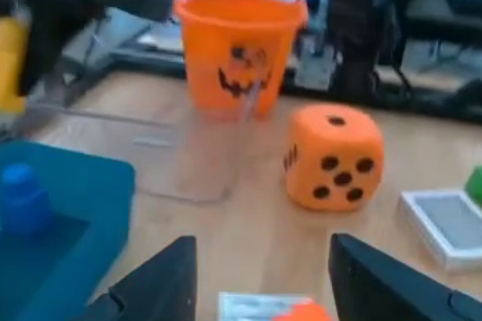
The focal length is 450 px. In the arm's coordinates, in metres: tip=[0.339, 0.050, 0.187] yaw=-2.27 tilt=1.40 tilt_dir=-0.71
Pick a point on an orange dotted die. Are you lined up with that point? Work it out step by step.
Orange dotted die: at (333, 160)
Where the gripper would land, going straight down: below the image
Gap right in the image ~ 0.098 m
Gap up in the image ~ 0.265 m
Image right, in the arm's axes = (cos(yaw), sin(yaw)) = (cos(-2.27), sin(-2.27)) = (-0.644, -0.765)
Image up, in the arm's axes = (-sin(yaw), cos(yaw)) = (0.765, -0.644)
Move = gap right * image right + gap up * image up = 0.098 * (-0.644, -0.765) + 0.265 * (0.765, -0.644) = (0.140, -0.246) m
New position = tip + move = (0.339, 0.050) + (0.140, -0.246) = (0.479, -0.196) m
Distance to move = sqrt(0.140**2 + (-0.246)**2) = 0.283 m
Lined up (within 0.02 m)? 0.283 >= 0.02, so no
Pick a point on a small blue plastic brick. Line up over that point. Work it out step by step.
Small blue plastic brick: at (25, 201)
Where the gripper would land, going straight down: below the image
Gap right in the image ~ -0.160 m
Gap up in the image ~ 0.215 m
Image right, in the arm's axes = (cos(yaw), sin(yaw)) = (cos(-2.27), sin(-2.27)) = (-0.644, -0.765)
Image up, in the arm's axes = (-sin(yaw), cos(yaw)) = (0.765, -0.644)
Move = gap right * image right + gap up * image up = -0.160 * (-0.644, -0.765) + 0.215 * (0.765, -0.644) = (0.268, -0.016) m
New position = tip + move = (0.339, 0.050) + (0.268, -0.016) = (0.607, 0.034) m
Distance to move = sqrt(0.268**2 + (-0.016)**2) = 0.268 m
Already lined up (within 0.02 m)? 0.268 >= 0.02, so no
